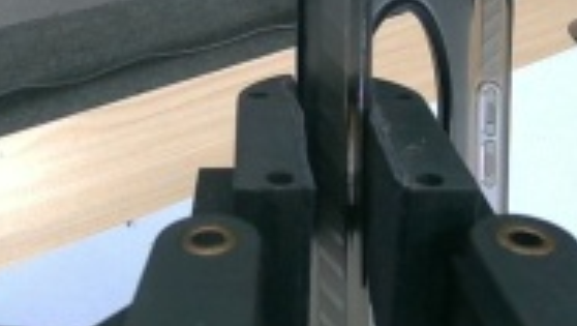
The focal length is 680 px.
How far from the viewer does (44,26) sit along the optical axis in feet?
4.958

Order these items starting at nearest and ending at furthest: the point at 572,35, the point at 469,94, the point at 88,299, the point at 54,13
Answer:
1. the point at 469,94
2. the point at 88,299
3. the point at 572,35
4. the point at 54,13

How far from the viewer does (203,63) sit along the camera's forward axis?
145.6 centimetres

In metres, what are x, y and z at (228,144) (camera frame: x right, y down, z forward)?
(-0.032, -0.010, 0.360)

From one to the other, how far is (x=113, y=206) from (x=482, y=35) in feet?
0.798

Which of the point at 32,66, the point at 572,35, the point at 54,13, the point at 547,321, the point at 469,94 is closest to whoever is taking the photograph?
the point at 547,321

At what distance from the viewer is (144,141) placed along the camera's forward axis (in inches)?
14.06

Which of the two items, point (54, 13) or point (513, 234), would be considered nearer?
point (513, 234)

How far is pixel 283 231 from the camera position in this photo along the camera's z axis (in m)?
0.081

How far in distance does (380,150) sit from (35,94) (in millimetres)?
1369

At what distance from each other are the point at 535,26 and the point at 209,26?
3.841 ft

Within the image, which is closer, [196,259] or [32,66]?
[196,259]

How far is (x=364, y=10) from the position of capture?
0.097 m

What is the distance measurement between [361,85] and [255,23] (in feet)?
4.979

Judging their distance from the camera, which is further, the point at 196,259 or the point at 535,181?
the point at 535,181

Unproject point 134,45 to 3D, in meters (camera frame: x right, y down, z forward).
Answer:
(-0.345, -0.265, 1.484)

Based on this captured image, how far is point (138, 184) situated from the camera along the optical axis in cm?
33.5

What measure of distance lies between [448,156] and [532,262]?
19 millimetres

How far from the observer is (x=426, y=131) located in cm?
9.2

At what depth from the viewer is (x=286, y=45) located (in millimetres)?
1528

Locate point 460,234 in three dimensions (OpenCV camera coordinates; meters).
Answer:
(0.020, 0.008, 0.079)

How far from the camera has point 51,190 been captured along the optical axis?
1.076ft
